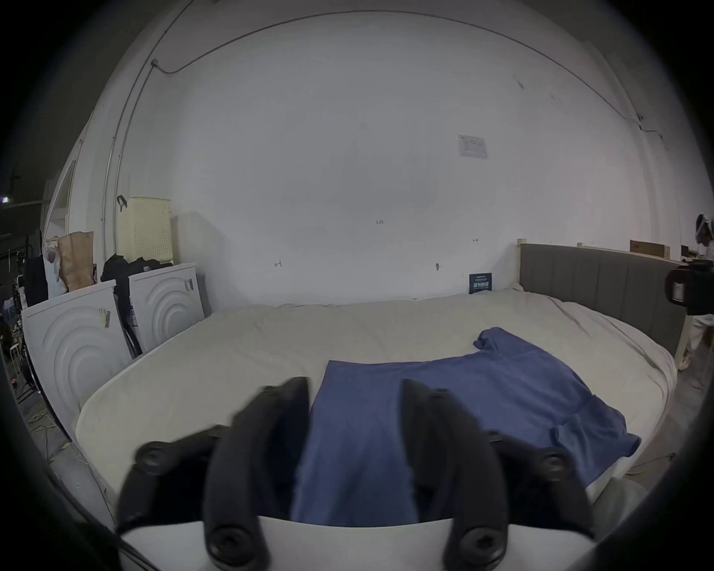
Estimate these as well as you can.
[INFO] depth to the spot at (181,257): 128.6 cm
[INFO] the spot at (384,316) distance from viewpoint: 95.6 cm
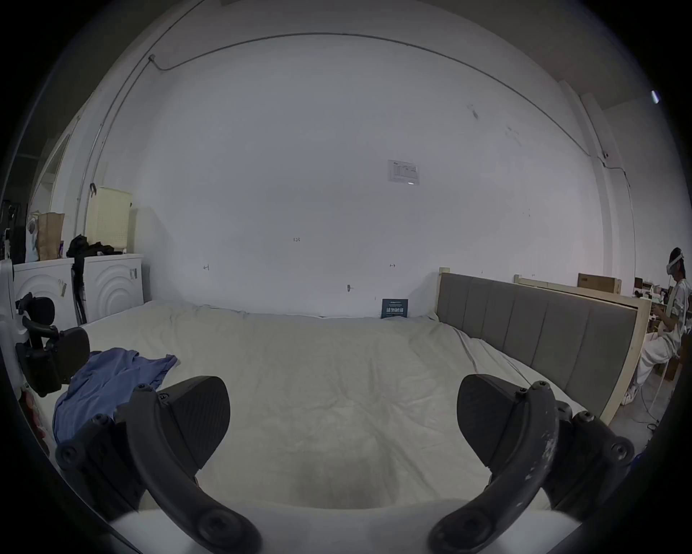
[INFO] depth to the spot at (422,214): 127.8 cm
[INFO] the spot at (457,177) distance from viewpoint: 127.1 cm
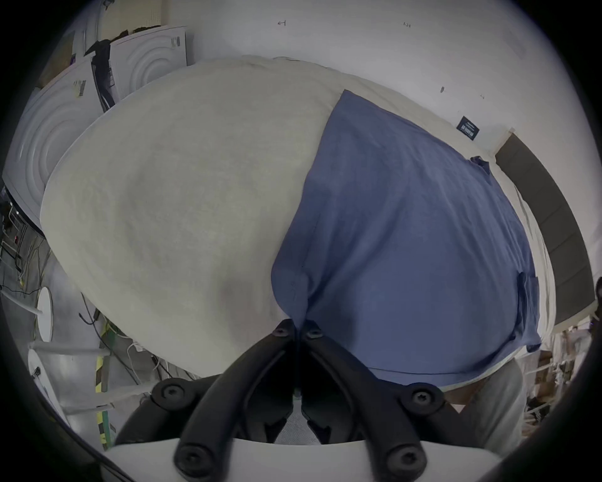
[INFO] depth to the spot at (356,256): 15.6 cm
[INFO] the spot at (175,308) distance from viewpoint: 10.1 cm
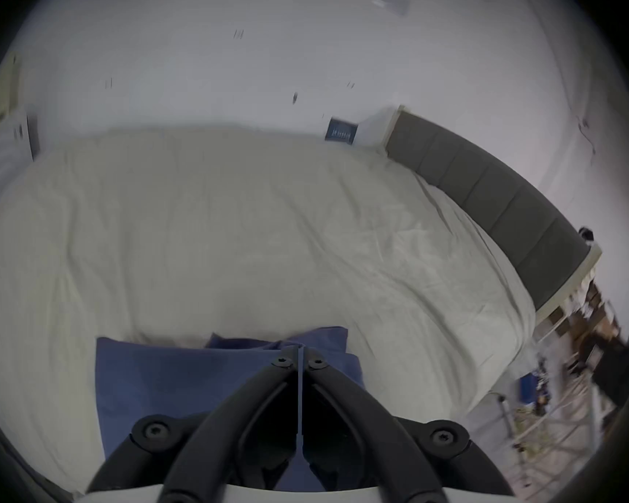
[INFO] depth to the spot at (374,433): 4.3 cm
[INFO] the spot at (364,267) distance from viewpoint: 35.0 cm
